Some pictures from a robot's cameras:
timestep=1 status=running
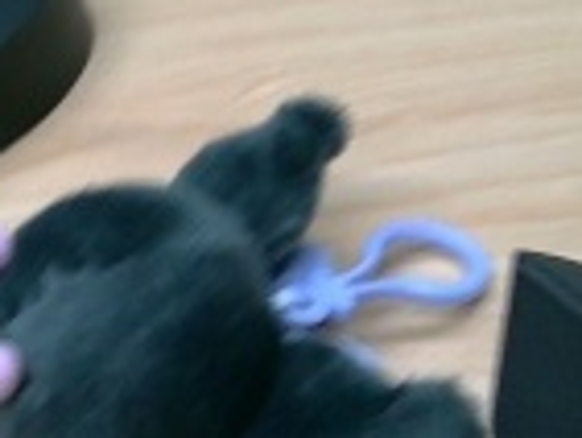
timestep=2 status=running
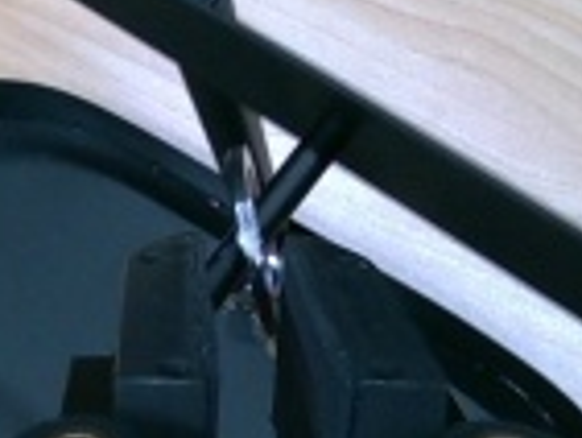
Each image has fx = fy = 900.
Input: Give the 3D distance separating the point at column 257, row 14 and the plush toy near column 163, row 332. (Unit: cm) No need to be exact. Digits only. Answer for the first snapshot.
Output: 19
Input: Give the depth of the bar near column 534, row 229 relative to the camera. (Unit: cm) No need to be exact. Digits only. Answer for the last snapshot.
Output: 10
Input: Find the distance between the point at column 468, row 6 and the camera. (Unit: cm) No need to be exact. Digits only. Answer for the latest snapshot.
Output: 33
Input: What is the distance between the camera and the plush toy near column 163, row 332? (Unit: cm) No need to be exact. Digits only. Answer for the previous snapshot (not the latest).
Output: 14
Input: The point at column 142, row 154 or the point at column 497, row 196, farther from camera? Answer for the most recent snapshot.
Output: point at column 142, row 154
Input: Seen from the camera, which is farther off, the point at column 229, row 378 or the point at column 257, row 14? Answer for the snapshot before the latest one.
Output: point at column 257, row 14
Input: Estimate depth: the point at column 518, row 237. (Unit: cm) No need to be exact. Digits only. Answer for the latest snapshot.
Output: 11
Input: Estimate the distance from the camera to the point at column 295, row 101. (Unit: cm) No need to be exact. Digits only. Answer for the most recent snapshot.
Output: 12
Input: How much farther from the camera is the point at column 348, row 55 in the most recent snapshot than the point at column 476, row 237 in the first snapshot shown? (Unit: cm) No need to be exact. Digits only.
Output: 12
